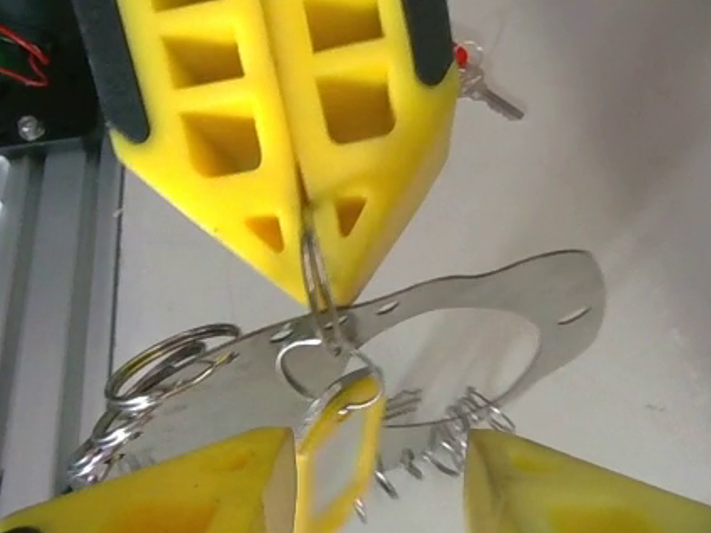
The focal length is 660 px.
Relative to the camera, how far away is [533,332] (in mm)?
294

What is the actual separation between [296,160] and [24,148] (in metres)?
0.310

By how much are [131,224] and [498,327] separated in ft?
0.610

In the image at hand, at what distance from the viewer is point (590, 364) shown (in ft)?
0.938

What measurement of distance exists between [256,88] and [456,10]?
0.343 meters

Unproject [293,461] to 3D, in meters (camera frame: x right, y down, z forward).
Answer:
(-0.009, 0.027, 0.093)

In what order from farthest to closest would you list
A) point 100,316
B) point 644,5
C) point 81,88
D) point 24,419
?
1. point 644,5
2. point 81,88
3. point 100,316
4. point 24,419

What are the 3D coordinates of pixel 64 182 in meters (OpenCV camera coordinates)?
(-0.153, -0.044, 0.348)

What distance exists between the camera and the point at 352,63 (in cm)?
9.1

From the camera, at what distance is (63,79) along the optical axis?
0.369m

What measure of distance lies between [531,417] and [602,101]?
185 mm

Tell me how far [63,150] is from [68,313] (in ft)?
0.328

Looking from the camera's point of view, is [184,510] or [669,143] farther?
[669,143]

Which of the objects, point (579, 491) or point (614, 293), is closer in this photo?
point (579, 491)

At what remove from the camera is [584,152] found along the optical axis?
1.119 feet

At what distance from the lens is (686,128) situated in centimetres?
34.5

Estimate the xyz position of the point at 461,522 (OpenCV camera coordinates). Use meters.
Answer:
(0.041, 0.098, 0.259)

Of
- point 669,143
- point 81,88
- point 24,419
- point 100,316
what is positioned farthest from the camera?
point 81,88

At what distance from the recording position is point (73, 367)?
29.8 centimetres

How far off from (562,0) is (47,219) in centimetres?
32.4

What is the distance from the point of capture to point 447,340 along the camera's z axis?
29.5 centimetres

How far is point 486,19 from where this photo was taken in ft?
1.288

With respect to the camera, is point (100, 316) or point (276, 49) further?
point (100, 316)
